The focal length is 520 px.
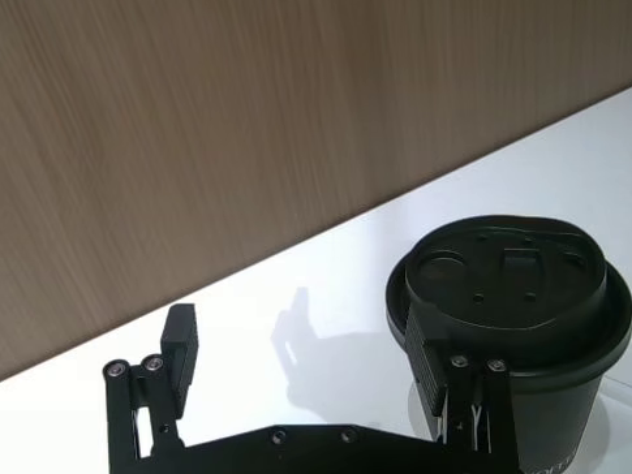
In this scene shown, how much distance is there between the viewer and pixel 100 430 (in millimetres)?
316

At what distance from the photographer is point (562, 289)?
0.611 feet

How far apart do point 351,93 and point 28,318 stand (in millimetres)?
295

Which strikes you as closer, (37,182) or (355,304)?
(37,182)

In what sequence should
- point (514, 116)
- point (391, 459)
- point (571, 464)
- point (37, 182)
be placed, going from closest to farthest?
point (391, 459) → point (571, 464) → point (37, 182) → point (514, 116)

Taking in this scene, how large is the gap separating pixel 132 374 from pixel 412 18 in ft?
1.19

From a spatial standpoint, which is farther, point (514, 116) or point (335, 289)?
point (514, 116)

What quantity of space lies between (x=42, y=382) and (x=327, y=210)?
25.5cm

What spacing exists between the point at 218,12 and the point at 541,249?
0.25 m

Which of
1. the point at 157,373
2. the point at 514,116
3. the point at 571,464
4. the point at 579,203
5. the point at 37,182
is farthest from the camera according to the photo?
the point at 514,116

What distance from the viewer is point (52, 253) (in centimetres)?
34.4

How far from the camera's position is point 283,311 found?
1.230 feet

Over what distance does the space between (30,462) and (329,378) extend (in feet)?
0.61

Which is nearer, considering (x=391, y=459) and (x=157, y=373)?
(x=391, y=459)

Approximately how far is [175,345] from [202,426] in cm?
16.5

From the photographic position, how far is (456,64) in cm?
45.0

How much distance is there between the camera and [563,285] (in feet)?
0.62

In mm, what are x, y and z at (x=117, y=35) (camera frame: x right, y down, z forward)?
(-125, -127, 310)

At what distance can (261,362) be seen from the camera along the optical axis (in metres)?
0.34

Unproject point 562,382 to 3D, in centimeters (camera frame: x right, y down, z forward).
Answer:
(8.1, 4.8, 17.6)

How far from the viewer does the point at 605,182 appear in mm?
445

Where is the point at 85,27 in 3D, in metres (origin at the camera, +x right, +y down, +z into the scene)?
(-0.142, -0.128, 0.299)

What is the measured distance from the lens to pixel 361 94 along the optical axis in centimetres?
41.4
